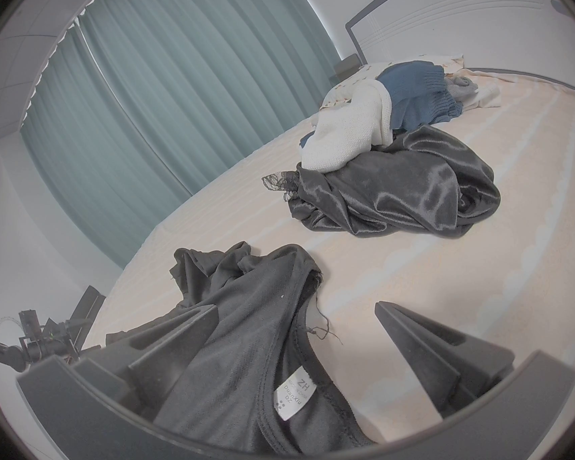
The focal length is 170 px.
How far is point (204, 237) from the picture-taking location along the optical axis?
1.317 feet

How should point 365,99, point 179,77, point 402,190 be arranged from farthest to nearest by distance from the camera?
point 179,77 → point 365,99 → point 402,190

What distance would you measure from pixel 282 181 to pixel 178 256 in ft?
0.65

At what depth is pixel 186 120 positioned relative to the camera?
1.10m

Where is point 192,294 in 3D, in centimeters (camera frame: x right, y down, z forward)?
(-13.0, 8.9, 21.7)

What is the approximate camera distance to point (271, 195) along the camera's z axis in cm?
35.9

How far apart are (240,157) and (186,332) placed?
1.47m

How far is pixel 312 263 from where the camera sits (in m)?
0.15

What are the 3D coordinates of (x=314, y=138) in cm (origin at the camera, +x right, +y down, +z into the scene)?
(3.9, -12.9, 22.7)

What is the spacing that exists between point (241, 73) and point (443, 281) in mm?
1547

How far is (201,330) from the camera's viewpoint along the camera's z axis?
77 millimetres

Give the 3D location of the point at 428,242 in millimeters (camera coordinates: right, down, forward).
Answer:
(118, 12, 122)

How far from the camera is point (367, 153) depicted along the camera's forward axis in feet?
0.60

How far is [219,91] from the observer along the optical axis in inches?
40.35

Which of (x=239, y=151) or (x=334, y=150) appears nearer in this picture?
(x=334, y=150)

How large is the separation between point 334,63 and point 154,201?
2.04 m

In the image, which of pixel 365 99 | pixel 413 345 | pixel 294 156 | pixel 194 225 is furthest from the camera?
pixel 194 225

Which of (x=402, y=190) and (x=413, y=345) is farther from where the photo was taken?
(x=402, y=190)

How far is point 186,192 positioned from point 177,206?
0.624ft

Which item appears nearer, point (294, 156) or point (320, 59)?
point (294, 156)

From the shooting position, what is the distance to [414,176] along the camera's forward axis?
0.432 feet

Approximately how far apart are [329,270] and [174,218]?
1.05 meters

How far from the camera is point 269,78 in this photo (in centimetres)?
103.9
